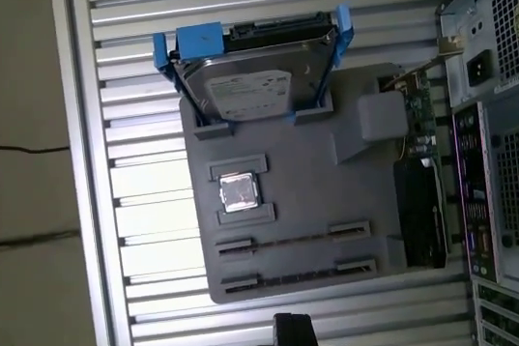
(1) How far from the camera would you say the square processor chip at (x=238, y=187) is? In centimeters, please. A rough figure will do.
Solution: 36
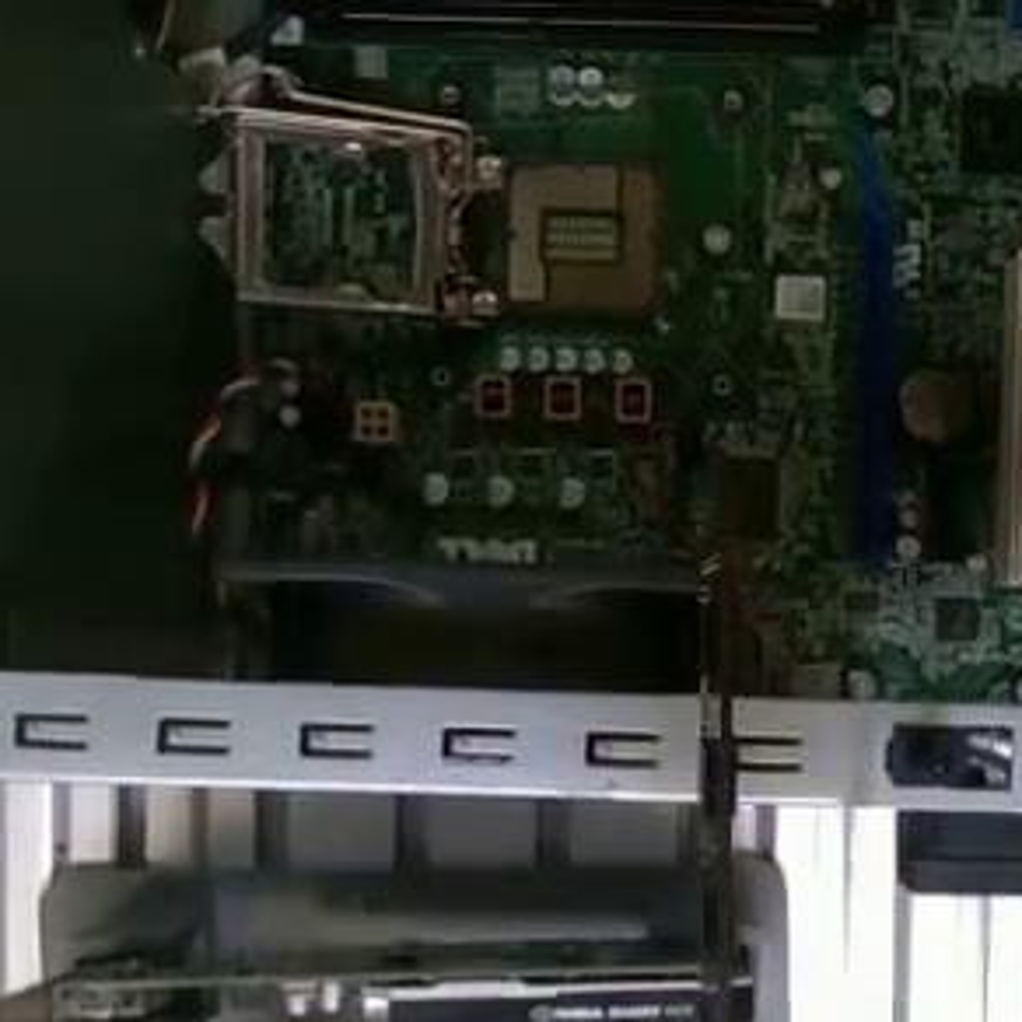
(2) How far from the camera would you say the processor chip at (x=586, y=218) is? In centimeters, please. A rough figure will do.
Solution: 36
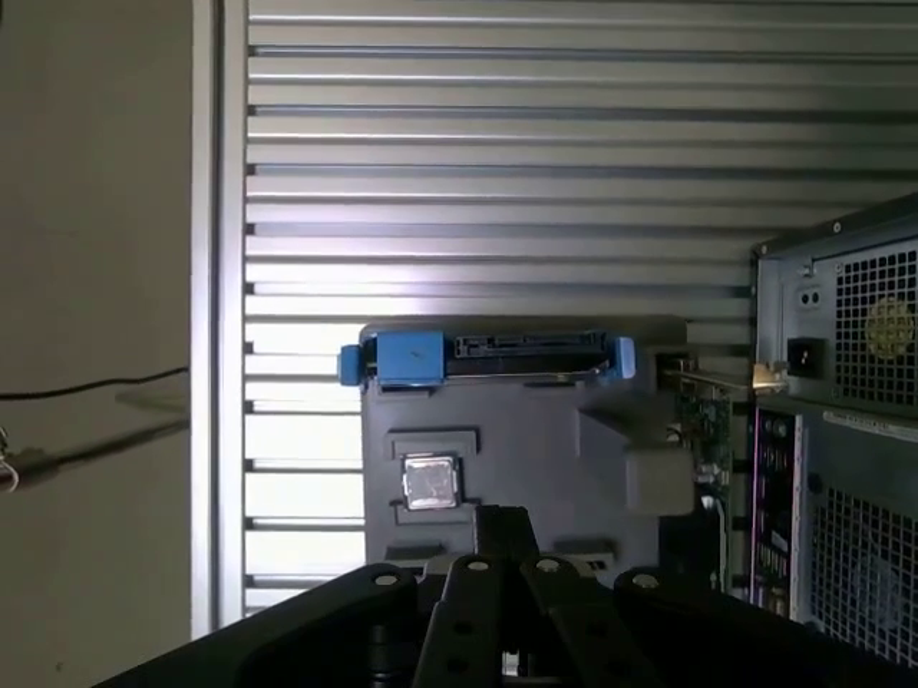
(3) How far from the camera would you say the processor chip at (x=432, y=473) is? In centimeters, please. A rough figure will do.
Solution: 36
